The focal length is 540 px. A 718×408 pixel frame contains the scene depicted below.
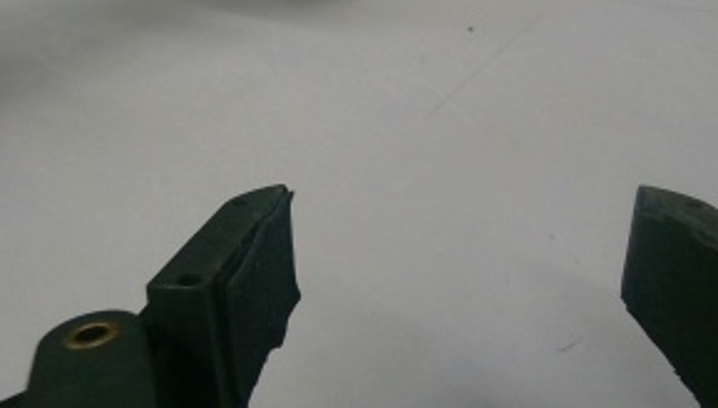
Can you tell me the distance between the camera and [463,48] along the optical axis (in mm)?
266

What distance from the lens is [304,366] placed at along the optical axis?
149mm

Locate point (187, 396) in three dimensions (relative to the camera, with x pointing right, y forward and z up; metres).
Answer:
(-0.022, 0.074, -0.026)

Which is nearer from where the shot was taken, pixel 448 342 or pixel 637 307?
pixel 637 307

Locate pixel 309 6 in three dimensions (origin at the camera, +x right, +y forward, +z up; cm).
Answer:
(-3.0, 34.9, 12.5)

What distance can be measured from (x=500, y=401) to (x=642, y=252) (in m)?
0.057

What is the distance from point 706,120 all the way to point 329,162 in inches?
5.66

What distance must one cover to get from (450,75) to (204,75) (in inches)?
5.34

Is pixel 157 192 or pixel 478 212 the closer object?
pixel 478 212

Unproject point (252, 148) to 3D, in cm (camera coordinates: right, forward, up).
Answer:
(-4.5, 23.6, 2.4)

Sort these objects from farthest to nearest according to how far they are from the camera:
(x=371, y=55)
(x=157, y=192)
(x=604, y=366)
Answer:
(x=371, y=55), (x=157, y=192), (x=604, y=366)

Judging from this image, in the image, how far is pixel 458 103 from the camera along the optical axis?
0.754ft

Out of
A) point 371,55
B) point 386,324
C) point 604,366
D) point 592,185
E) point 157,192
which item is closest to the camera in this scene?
point 604,366

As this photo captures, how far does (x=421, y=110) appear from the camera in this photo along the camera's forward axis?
231mm

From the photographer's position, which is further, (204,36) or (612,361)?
(204,36)

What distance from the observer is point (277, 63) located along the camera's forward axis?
0.965 ft

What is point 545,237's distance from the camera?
163 mm

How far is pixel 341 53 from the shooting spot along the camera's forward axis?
288 millimetres

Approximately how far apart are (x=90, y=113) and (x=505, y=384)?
25.4cm

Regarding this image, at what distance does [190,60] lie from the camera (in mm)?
320

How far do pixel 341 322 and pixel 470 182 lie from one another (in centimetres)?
6.9

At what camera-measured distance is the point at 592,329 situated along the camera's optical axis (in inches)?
5.35

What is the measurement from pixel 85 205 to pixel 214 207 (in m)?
0.060
